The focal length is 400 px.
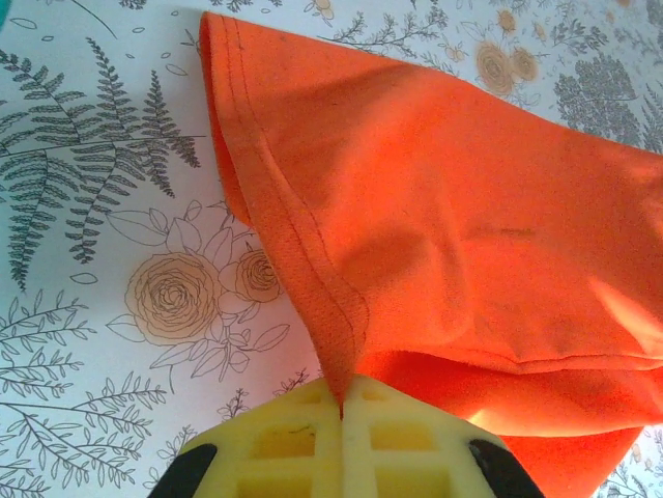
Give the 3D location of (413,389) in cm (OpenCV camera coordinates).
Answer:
(3.8, 6.7, 19.2)

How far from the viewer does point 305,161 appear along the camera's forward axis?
7.29 inches

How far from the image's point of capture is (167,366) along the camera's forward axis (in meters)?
0.171

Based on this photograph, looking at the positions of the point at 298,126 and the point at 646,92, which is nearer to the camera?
the point at 298,126

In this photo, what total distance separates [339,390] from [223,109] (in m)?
0.153

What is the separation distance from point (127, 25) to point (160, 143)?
5.8cm

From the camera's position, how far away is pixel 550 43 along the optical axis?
0.365m

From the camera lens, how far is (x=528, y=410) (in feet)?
0.715

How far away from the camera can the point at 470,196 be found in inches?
9.82

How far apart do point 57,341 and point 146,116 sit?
0.103 meters

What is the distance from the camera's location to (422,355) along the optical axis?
202 millimetres

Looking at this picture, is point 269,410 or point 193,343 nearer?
point 269,410

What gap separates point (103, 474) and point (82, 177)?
11.9cm

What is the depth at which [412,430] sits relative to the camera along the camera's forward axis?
71 mm

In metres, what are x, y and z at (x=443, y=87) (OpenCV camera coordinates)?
(0.069, -0.103, 0.255)

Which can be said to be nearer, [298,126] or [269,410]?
[269,410]

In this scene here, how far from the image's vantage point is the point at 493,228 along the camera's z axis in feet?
0.822
